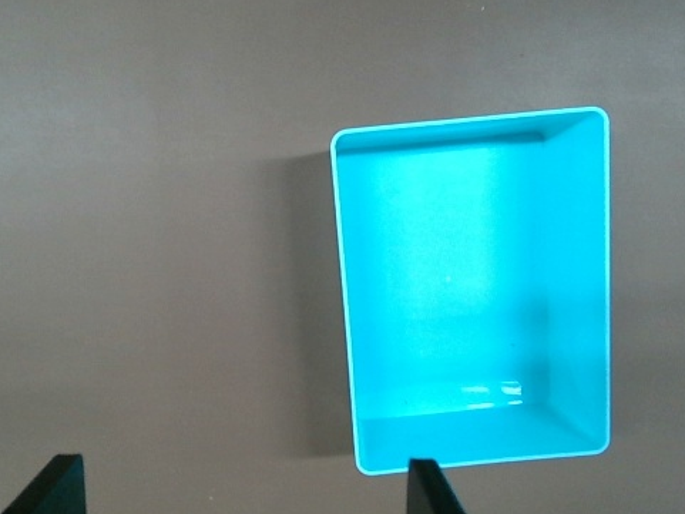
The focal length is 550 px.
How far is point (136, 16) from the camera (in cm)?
55.7
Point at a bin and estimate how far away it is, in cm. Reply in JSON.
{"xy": [470, 284], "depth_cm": 59.6}
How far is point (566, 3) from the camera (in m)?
0.56
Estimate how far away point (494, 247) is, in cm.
59.1
